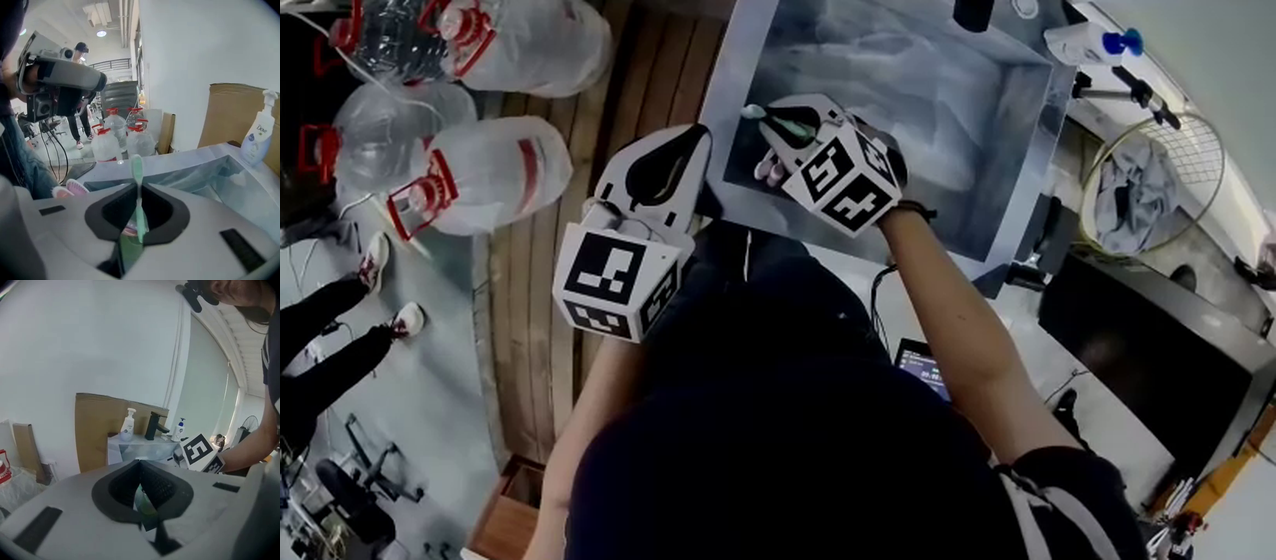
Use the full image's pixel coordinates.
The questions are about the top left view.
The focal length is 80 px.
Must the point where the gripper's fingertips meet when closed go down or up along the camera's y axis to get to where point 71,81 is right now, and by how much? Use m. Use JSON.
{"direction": "up", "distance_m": 0.119}

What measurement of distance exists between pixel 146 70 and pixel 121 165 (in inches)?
72.08

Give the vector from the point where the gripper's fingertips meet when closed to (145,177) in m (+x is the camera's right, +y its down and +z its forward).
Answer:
(0.018, 0.011, 0.031)

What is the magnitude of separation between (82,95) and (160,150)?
101.5 cm

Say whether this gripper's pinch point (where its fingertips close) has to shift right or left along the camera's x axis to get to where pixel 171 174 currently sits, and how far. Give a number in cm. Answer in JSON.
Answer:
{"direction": "right", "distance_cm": 6.7}

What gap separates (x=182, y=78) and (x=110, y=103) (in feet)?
2.79

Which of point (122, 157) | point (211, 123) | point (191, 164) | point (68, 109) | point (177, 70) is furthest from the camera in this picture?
point (122, 157)

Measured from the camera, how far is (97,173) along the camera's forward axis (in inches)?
5.63

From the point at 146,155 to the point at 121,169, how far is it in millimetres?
600

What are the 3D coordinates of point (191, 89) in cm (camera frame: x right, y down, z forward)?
(33.5, -33.2, 44.3)

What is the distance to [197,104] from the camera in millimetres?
424

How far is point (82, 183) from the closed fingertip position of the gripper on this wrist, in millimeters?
100

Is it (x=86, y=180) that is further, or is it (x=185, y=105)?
(x=185, y=105)

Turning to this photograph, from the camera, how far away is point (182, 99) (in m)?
0.55

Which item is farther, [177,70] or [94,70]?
[177,70]

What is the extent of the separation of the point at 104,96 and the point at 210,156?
3.777 feet

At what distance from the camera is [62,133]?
1.82 meters

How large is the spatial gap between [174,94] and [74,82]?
30.55 inches

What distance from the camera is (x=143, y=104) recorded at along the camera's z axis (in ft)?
5.83

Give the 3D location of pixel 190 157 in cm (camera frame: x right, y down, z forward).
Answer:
(11.1, 3.9, 16.2)

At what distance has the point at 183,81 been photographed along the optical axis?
49.4 centimetres

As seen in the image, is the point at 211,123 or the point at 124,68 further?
the point at 124,68

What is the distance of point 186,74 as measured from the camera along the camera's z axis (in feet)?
1.44

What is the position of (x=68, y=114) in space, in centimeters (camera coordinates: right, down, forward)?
(-12.6, -4.6, 11.7)

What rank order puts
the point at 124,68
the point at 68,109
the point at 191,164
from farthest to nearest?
the point at 124,68 > the point at 191,164 > the point at 68,109

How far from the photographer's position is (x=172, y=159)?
0.17m

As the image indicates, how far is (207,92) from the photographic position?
0.33 meters
